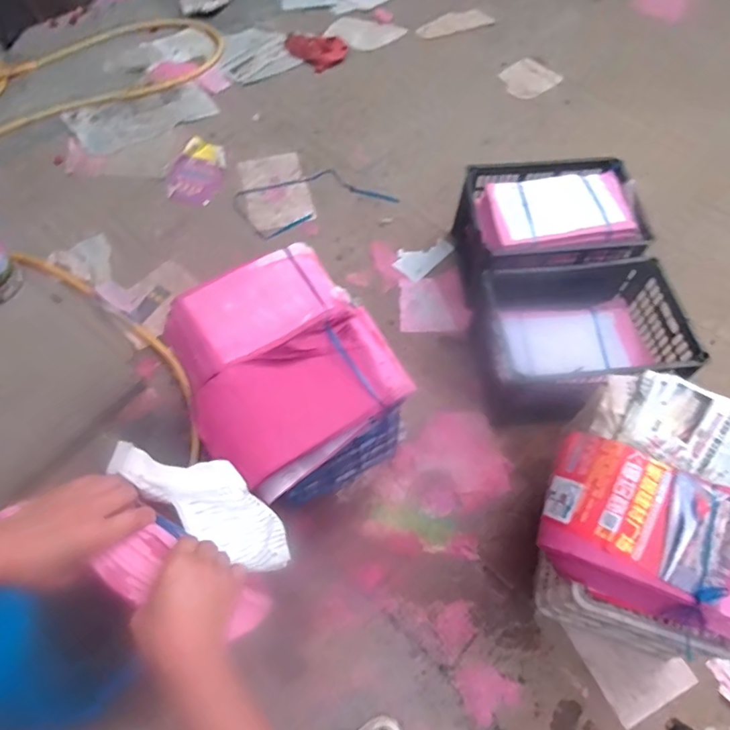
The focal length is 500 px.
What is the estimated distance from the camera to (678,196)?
5.712 feet

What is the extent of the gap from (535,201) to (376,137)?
72.7 cm

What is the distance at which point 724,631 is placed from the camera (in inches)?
33.72

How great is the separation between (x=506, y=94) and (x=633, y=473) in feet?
5.510

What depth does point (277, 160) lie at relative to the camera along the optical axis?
1.860 meters

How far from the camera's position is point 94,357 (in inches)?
59.49

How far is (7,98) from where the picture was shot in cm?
201.1

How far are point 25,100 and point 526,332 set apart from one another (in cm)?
211.1

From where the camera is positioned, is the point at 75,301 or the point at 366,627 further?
the point at 75,301

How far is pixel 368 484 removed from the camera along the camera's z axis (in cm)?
135.8

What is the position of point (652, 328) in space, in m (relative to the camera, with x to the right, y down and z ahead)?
(0.767, -0.098, 1.346)

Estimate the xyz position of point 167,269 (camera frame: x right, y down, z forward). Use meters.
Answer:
(-0.652, -0.315, 1.665)

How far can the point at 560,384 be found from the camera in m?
1.239

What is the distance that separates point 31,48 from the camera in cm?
211.2

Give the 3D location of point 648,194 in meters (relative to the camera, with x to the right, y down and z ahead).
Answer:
(0.979, -0.587, 1.743)

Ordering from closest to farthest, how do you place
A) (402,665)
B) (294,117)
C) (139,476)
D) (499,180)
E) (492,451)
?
(139,476), (402,665), (492,451), (499,180), (294,117)

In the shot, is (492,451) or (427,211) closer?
(492,451)

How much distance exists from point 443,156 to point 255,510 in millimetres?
1559

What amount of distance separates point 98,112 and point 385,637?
2119 millimetres

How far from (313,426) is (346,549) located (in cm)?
43.9

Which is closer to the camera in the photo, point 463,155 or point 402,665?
point 402,665

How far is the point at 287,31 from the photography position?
230.2 cm

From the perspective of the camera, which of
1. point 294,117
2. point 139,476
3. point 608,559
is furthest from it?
point 294,117
